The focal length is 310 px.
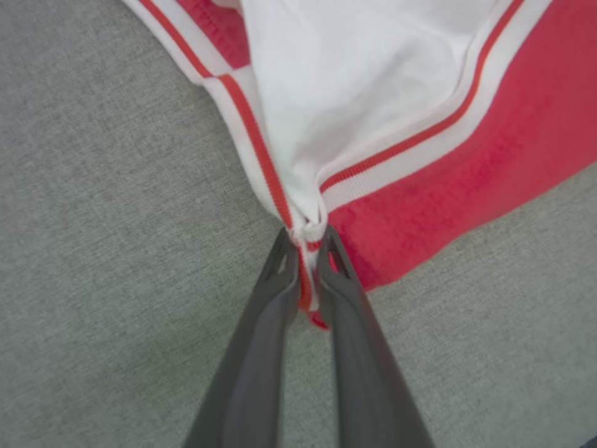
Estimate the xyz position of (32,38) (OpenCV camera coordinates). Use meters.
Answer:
(-0.107, -0.074, 0.113)

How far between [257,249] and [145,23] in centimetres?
9.9

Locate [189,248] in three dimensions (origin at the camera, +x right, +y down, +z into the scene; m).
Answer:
(-0.042, 0.009, 0.118)

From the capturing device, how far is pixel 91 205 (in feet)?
0.378

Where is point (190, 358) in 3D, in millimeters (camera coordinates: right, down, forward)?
(-42, 53, 120)

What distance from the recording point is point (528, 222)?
12.6 cm

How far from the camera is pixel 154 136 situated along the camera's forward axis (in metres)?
0.115

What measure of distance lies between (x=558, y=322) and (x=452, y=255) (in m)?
0.060

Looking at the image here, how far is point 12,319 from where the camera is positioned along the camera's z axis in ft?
0.382

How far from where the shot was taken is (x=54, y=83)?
0.114m

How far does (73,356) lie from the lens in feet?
0.387

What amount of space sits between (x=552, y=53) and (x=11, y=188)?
0.226 m

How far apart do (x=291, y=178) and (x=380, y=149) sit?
0.038 meters

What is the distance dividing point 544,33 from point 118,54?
0.173 meters

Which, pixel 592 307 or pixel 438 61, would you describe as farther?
pixel 592 307

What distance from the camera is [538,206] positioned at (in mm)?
125

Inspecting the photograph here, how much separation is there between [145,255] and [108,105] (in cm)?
6.0

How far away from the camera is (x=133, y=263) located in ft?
0.384

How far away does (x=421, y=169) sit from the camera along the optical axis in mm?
116
